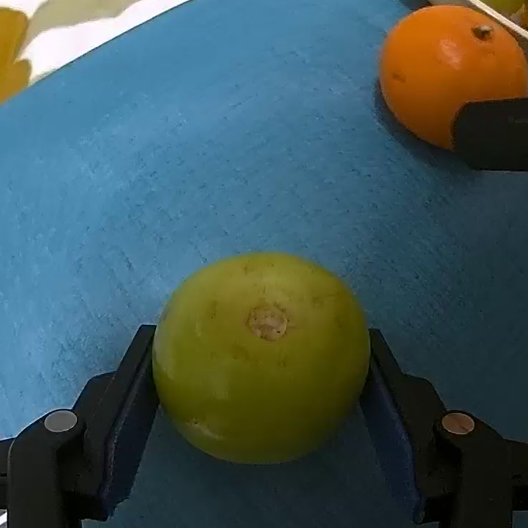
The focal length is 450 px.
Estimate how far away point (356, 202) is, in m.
0.155
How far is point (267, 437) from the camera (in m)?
0.080
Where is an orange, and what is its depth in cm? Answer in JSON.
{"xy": [446, 56], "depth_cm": 13.2}
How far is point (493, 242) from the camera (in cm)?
15.1
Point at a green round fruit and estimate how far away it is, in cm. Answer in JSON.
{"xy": [262, 341], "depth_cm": 8.4}
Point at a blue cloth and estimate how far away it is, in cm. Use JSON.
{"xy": [233, 125], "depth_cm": 16.7}
